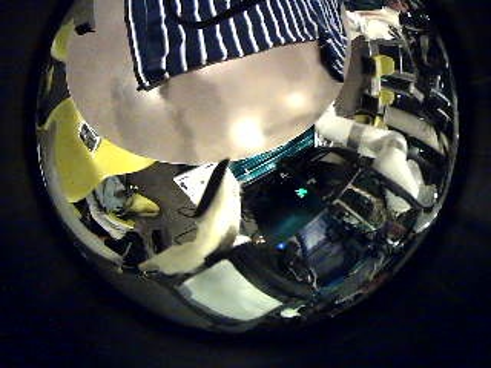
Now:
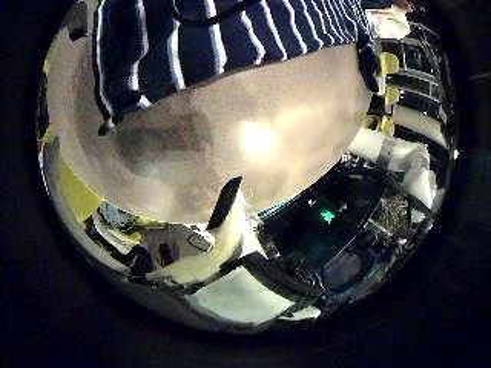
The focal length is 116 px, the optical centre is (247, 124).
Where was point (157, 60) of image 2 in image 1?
[175, 57]
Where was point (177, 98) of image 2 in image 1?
[182, 76]
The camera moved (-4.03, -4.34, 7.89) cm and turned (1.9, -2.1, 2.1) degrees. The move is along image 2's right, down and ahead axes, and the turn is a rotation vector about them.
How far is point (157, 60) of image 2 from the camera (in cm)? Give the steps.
In image 1: (175, 57)
Lens distortion: too large to triangulate
Estimated depth ≈ 5.2 cm
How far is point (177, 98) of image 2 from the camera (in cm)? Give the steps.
In image 1: (182, 76)
Lens distortion: too large to triangulate
Estimated depth ≈ 7.4 cm
